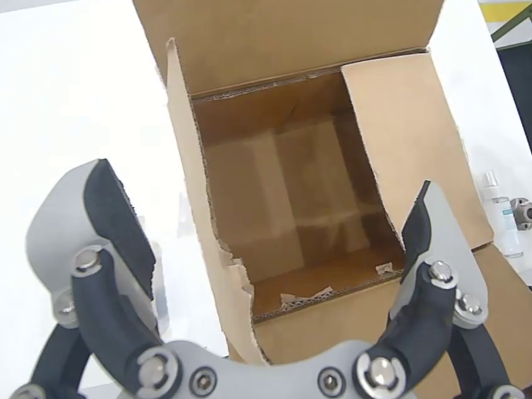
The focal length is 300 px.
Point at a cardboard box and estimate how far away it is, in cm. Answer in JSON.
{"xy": [311, 116], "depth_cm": 47.6}
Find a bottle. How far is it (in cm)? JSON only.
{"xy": [499, 208], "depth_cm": 47.5}
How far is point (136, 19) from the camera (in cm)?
49.9
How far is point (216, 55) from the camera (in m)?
0.297
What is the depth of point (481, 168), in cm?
51.3
